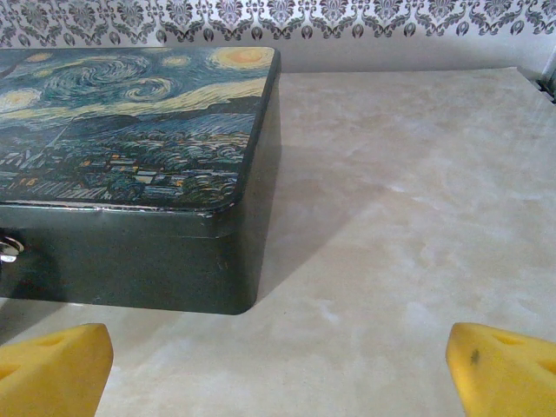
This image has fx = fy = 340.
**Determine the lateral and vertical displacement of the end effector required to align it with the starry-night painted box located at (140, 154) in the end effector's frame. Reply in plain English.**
About 7 cm left and 3 cm up.

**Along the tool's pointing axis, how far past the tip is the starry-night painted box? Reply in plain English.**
9 cm forward.

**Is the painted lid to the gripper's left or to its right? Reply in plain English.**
From what I can see, left.

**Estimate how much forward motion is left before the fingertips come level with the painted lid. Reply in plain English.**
The painted lid: 11 cm.

